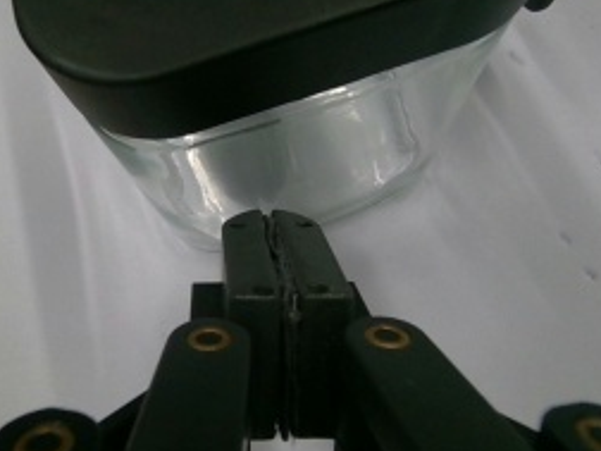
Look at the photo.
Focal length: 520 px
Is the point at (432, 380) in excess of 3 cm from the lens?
Yep.
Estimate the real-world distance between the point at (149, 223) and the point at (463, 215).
About 8.4 cm.
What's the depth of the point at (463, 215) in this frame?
It's roughly 14.2 cm from the lens.
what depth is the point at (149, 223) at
The depth is 14.1 cm.
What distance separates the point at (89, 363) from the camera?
Maybe 12.9 cm.
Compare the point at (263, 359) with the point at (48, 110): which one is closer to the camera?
Looks like the point at (263, 359).
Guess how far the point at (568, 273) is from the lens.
Estimated at 13.9 cm.
